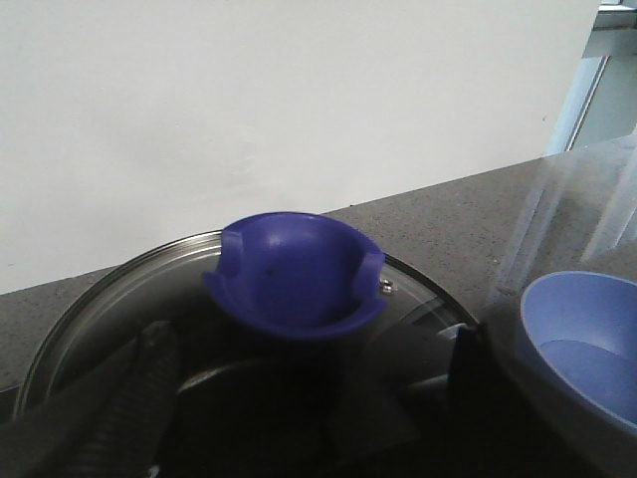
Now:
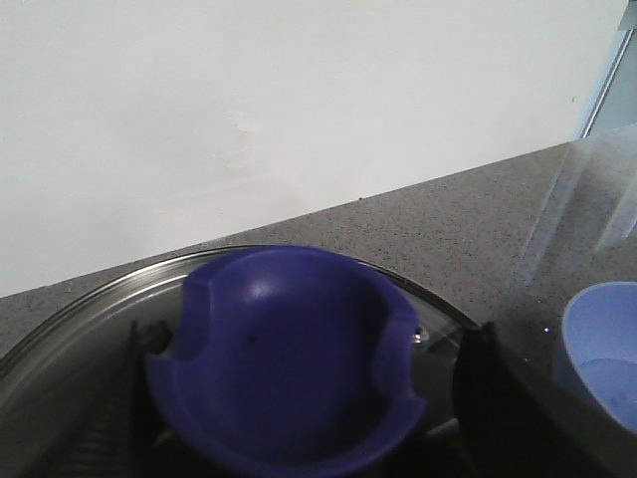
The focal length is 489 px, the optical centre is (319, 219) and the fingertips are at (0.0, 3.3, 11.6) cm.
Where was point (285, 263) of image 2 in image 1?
[292, 224]
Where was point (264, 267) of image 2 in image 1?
[277, 226]
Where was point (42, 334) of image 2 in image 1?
[96, 291]
